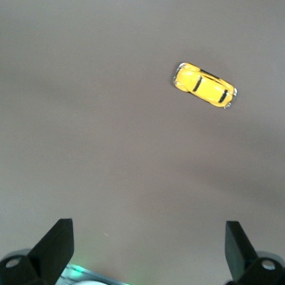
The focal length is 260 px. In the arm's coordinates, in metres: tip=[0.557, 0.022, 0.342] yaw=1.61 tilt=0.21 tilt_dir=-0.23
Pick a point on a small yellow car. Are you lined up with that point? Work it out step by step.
Small yellow car: pixel (204, 86)
Where the gripper would land: (170, 106)
Offset right in the picture ≈ 0.060 m
Offset up in the picture ≈ 0.043 m
Picture right, in the arm's axes = (cos(yaw), sin(yaw)) = (cos(1.61), sin(1.61)) = (-0.039, 0.999)
Picture up, in the arm's axes = (-sin(yaw), cos(yaw)) = (-0.999, -0.039)
Move = offset right × picture right + offset up × picture up = 0.060 × (-0.039, 0.999) + 0.043 × (-0.999, -0.039) = (-0.045, 0.058) m
Target = tip + move = (0.557, 0.022) + (-0.045, 0.058) = (0.512, 0.080) m
Distance to move = √((-0.045)² + 0.058²) = 0.073 m
Lined up (within 0.02 m)? 0.073 ≥ 0.02, so no
